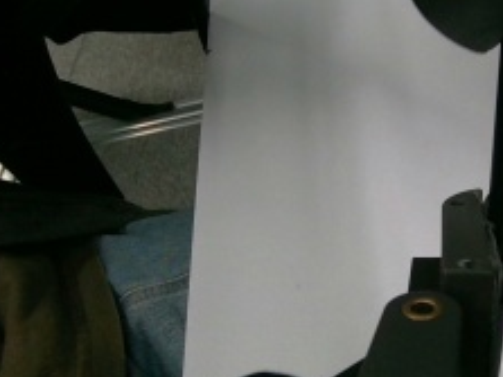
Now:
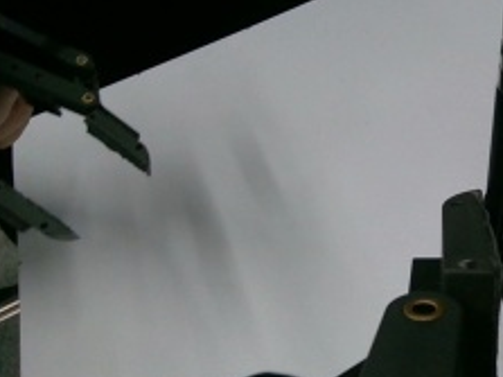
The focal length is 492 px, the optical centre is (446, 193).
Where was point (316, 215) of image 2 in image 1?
out of view
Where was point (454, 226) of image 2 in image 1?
on the gripper
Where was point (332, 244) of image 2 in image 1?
out of view
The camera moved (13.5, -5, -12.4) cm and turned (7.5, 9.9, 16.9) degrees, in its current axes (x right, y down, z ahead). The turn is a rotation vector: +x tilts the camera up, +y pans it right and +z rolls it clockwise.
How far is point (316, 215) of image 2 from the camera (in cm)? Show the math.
Match in image 1: out of view, so can't triangulate
Depth ~ 37.4 cm
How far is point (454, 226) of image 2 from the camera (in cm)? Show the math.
Match in image 1: it moves with the camera, so can't triangulate
Depth ~ 9.3 cm
